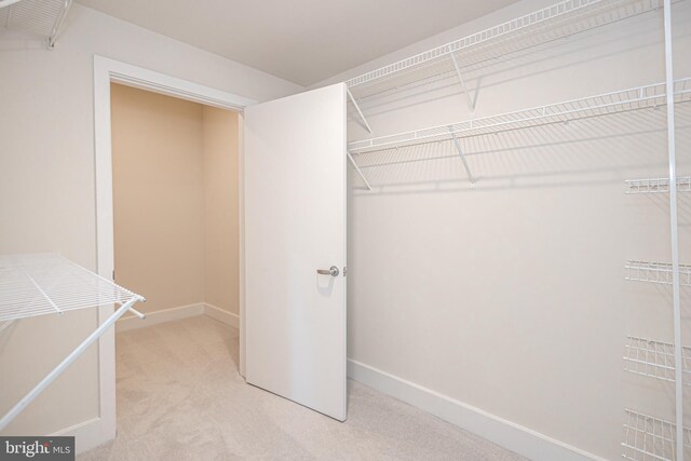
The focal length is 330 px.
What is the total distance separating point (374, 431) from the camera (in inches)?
76.0

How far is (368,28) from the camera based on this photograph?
6.42ft

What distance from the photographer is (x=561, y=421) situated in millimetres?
1627

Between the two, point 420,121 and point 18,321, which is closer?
point 18,321

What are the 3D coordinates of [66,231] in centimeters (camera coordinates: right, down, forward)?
(-145, 1, 174)

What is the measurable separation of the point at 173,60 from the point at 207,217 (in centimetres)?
224

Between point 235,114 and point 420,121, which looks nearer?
point 420,121

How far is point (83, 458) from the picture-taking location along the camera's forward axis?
1.70m

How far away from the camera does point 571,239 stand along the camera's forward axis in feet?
5.25

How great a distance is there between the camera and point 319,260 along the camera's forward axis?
6.86 ft

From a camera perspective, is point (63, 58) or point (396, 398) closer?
point (63, 58)

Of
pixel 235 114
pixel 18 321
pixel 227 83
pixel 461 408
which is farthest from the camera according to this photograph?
pixel 235 114

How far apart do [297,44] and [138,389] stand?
102 inches

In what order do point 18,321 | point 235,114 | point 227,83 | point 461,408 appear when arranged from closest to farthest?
1. point 18,321
2. point 461,408
3. point 227,83
4. point 235,114

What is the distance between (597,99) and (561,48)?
32cm

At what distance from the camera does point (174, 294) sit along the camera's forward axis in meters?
3.86

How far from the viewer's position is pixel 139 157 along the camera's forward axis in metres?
3.59

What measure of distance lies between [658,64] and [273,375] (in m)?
2.65

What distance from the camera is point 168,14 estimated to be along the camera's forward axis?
1.83 m

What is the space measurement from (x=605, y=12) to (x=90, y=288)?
2.34m

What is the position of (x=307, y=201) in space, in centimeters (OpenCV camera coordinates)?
(-24, -19, 213)

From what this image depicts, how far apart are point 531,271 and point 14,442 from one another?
8.62 feet

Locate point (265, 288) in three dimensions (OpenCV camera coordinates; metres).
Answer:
(-0.57, 0.41, 2.37)
